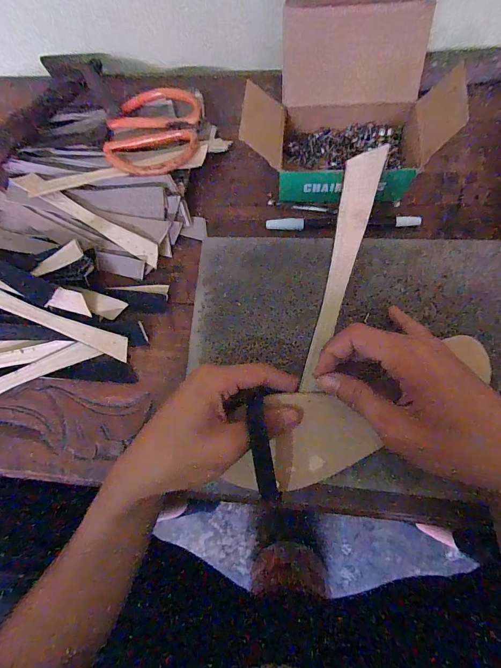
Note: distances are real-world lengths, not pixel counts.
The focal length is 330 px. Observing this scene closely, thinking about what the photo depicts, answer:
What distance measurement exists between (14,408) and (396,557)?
2.228 feet

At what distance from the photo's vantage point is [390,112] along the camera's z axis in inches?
11.90

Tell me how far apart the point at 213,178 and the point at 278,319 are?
16.9cm

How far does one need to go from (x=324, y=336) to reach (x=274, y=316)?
0.077 meters

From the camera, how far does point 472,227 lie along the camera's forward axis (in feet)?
0.997

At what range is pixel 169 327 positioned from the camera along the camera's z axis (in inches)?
12.59

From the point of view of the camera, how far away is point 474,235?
11.84 inches

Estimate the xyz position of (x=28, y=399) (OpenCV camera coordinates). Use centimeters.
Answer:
(-22.0, 6.5, 32.3)

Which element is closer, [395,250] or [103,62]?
[395,250]

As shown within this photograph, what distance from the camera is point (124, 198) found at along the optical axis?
321 mm

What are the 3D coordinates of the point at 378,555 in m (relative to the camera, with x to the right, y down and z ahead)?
(0.243, 0.420, 0.617)

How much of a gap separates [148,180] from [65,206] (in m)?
0.096

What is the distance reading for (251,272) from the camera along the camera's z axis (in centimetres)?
30.7

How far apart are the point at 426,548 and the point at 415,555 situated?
23mm

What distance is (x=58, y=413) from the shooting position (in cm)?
31.9

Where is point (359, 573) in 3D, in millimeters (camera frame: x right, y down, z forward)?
(206, 452, 614)

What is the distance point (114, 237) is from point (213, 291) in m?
0.116

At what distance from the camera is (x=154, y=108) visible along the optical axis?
344mm

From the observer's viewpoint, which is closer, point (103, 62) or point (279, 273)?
point (279, 273)

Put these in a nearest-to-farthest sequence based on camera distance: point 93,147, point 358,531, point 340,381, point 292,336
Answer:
point 340,381 → point 292,336 → point 93,147 → point 358,531

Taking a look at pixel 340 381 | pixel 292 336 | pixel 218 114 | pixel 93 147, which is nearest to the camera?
pixel 340 381

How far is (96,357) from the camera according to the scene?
1.012 feet

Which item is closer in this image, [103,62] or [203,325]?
[203,325]
